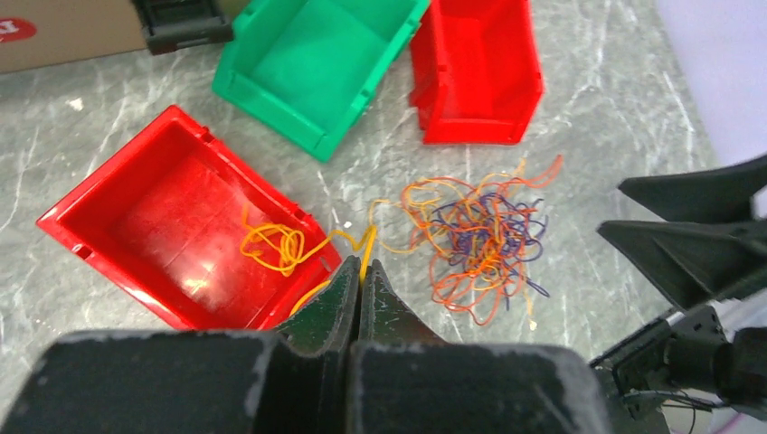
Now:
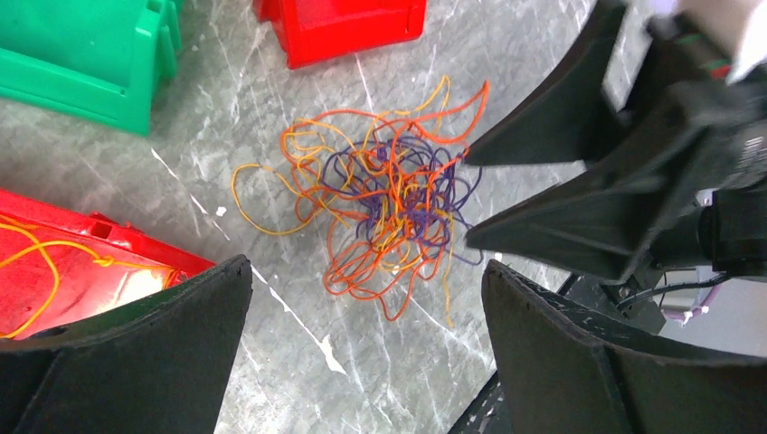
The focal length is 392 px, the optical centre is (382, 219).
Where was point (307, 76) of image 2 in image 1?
[430, 150]
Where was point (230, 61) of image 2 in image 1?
[383, 127]
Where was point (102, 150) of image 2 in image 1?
[290, 163]
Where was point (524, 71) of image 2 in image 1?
[592, 188]
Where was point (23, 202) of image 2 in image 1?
[267, 186]
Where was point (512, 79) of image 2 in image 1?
[581, 191]
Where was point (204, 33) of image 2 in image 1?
[373, 105]
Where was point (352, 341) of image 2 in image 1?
hidden
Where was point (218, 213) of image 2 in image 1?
[345, 225]
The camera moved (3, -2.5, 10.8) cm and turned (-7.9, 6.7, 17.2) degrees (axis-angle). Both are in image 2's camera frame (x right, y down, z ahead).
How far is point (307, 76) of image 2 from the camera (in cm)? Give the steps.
Match in image 1: (430, 150)
Lens distortion: small
Corrected for the turn = (430, 150) rotated by (7.9, -6.7, -17.2) degrees = (354, 89)
Parallax in x = 354 - 307 = 47 px
Pixels from centre = 354 - 382 = -28 px
Depth = (focal length * move right - pixels from centre * move ahead) / parallax = (392 * 3 - (-28) * 10.8) / 47 = (1176 - (-302.4)) / 47 = 1478.4 / 47 = 31.5 cm
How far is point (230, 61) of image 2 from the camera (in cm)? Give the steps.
Match in image 1: (383, 127)
Lens distortion: small
Corrected for the turn = (383, 127) rotated by (7.9, -6.7, -17.2) degrees = (299, 78)
Parallax in x = 299 - 230 = 69 px
Pixels from centre = 299 - 382 = -83 px
Depth = (focal length * move right - pixels from centre * move ahead) / parallax = (392 * 3 - (-83) * 10.8) / 69 = (1176 - (-896.4)) / 69 = 2072.4 / 69 = 30.0 cm
